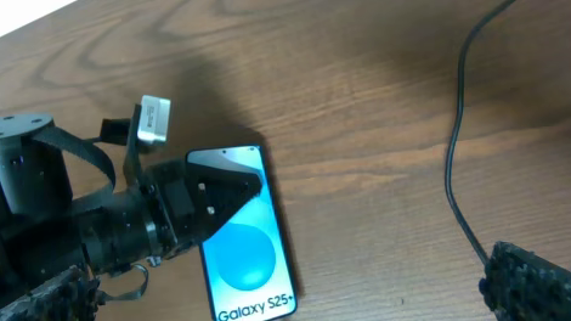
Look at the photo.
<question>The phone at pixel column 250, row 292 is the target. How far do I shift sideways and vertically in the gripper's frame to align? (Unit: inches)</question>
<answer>Move the gripper 0.8 in left and 7.2 in down.</answer>
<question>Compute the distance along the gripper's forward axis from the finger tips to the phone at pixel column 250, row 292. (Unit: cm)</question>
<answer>18.6 cm more.</answer>
